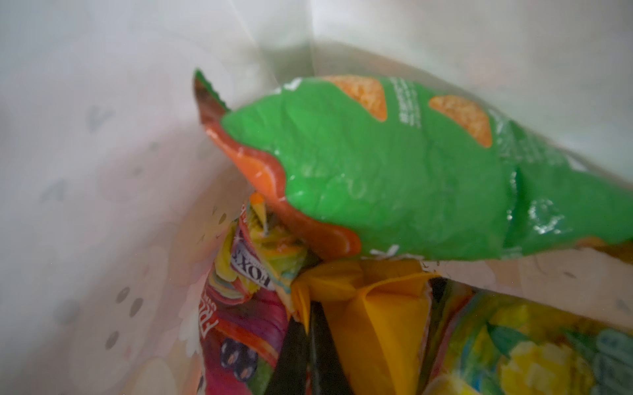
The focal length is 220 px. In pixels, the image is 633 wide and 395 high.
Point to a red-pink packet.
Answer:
(246, 325)

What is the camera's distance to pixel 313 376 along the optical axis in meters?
0.06

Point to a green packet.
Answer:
(394, 171)

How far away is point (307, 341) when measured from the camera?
0.244ft

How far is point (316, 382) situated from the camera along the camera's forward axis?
0.191ft

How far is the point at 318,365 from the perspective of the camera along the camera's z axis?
6.2 centimetres

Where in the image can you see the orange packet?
(376,308)

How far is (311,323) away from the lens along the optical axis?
7.9cm

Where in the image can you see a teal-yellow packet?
(531, 341)
